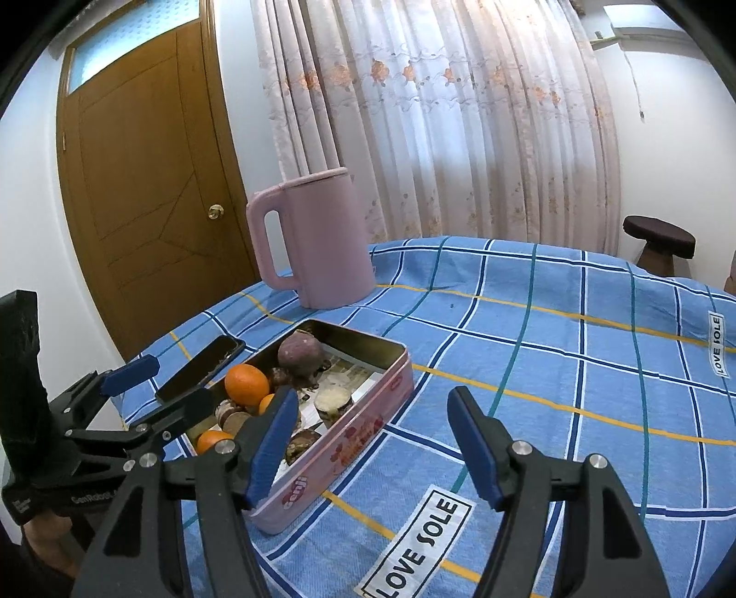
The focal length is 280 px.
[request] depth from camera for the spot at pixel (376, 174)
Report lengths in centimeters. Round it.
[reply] 99
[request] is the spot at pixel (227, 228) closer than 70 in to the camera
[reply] Yes
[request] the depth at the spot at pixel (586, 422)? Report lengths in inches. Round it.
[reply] 7
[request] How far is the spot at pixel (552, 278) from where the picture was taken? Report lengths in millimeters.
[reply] 329
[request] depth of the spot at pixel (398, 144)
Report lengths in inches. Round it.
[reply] 37
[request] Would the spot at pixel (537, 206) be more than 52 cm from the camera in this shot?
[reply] Yes
